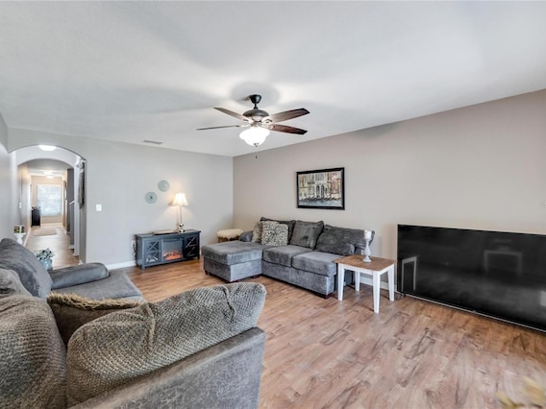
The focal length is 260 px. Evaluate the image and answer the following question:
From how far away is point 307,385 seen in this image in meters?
1.87

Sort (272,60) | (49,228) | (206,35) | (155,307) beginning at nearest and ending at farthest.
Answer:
(155,307) < (206,35) < (272,60) < (49,228)

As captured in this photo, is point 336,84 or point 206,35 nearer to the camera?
point 206,35

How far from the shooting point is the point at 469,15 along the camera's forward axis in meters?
1.62

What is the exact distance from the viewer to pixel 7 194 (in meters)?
3.73

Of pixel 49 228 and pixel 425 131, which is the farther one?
pixel 49 228

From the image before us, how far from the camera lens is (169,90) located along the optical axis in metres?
2.53

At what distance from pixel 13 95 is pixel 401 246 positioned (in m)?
4.75

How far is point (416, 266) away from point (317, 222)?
170 centimetres

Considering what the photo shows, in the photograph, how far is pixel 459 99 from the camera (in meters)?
2.88

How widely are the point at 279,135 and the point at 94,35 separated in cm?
299

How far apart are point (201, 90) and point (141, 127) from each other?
1776 mm

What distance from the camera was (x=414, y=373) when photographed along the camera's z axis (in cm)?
199

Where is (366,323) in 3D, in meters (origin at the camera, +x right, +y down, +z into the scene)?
(1.00, 1.27, 2.78)

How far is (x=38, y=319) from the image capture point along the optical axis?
2.96 ft

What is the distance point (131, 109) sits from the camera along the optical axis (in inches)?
121

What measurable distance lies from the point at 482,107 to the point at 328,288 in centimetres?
281

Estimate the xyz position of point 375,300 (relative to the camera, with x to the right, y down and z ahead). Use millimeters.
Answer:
(1186, 1122, 3026)

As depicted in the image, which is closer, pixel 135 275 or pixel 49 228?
pixel 135 275

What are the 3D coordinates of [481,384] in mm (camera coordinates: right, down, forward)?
(1499, 1300, 1898)

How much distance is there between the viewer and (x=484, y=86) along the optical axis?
2.57 m

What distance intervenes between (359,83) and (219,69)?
4.25ft

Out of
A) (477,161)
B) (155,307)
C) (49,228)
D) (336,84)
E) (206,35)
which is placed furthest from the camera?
(49,228)
